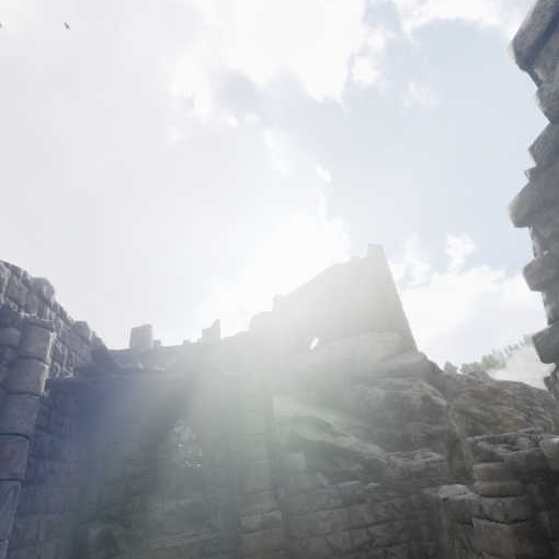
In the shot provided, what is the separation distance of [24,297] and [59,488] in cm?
443

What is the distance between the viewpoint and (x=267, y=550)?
869cm

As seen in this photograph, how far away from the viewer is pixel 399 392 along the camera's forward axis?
51.7ft

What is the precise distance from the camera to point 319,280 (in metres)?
29.1

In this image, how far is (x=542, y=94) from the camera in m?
3.74

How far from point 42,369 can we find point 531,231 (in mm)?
8619

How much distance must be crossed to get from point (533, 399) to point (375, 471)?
593 inches

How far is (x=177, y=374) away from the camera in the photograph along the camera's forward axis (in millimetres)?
7378

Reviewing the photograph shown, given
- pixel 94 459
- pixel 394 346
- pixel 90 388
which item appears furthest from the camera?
pixel 394 346

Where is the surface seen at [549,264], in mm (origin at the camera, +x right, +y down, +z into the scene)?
(3951, -228, 5112)

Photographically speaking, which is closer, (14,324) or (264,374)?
(14,324)

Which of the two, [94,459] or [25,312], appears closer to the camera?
[25,312]

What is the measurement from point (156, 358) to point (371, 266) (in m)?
23.0

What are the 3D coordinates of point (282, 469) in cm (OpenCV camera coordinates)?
(8, 528, 1017)

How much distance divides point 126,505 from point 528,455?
923cm

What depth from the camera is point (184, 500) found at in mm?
11252

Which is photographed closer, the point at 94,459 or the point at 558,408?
the point at 94,459

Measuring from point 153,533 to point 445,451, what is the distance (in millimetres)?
10823

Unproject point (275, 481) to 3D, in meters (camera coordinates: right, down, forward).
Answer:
(-0.10, 5.41, 9.82)

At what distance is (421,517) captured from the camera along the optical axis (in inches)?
379

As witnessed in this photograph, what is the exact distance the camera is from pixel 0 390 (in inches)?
227

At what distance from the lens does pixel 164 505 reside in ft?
35.8

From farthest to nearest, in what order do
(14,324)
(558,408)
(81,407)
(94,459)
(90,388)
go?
(558,408), (94,459), (81,407), (90,388), (14,324)
